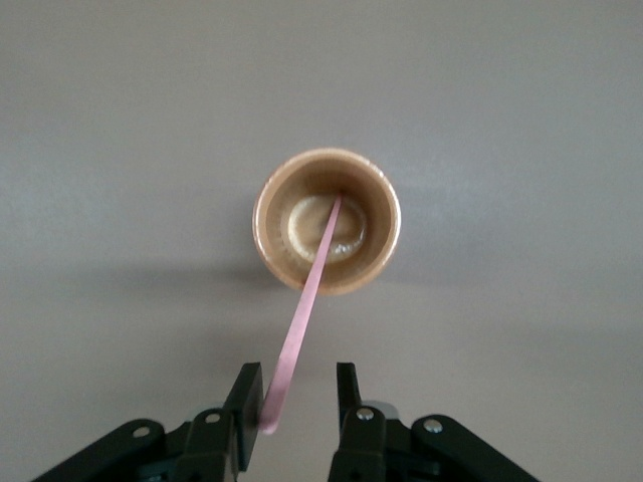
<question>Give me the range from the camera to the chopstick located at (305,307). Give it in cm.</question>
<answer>18.3 cm</answer>
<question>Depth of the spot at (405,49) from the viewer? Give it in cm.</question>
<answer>33.1 cm</answer>
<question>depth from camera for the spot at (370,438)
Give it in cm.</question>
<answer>10.4 cm</answer>
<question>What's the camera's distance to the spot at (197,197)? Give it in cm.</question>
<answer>33.7 cm</answer>
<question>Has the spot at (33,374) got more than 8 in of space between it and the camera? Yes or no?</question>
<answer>yes</answer>
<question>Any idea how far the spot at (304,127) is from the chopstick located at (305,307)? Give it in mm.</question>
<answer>199 mm</answer>
